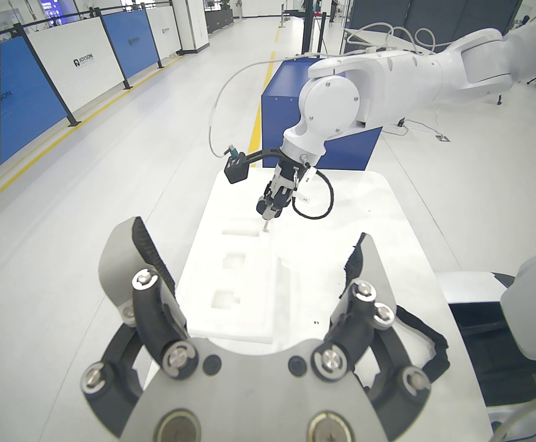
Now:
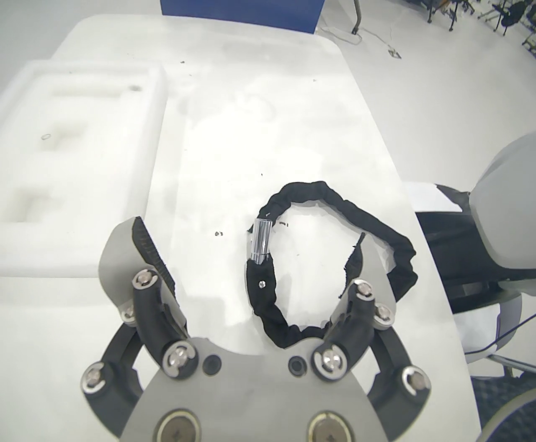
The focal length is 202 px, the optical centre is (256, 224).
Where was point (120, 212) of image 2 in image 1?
[270, 309]
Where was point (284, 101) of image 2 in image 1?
[349, 229]
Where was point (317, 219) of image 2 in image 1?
hidden
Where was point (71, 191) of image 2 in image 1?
[242, 294]
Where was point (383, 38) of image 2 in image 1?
[429, 126]
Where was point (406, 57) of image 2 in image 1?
[454, 140]
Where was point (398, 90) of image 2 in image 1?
[451, 172]
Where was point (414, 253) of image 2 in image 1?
[447, 346]
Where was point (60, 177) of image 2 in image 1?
[235, 285]
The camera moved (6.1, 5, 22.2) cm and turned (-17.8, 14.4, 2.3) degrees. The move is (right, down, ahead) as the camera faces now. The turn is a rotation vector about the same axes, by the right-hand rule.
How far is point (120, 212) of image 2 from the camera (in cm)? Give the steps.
Match in image 1: (270, 309)
Lens distortion: small
Corrected for the turn = (270, 309) rotated by (17.8, -14.4, -2.3) degrees = (221, 242)
Parallax in x = 221 − 120 = 101 px
Pixels from centre = 221 − 256 = -35 px
Depth = (focal length × move right − pixels from centre × move ahead) / parallax = (202 × 6.1 − (-35) × 22.2) / 101 = (1232.2 − (-777)) / 101 = 2009.2 / 101 = 19.9 cm
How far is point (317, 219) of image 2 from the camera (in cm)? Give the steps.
Match in image 1: hidden, so can't triangulate
Depth ≈ 26.4 cm
